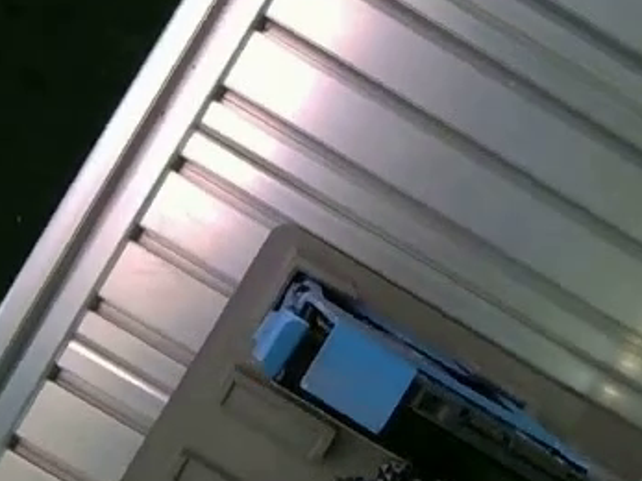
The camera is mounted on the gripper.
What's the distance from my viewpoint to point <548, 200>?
approximately 36.0 centimeters

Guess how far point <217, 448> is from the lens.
approximately 35.1 centimeters

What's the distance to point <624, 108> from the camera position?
approximately 35.7 centimeters

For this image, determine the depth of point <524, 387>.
approximately 35.7 centimeters

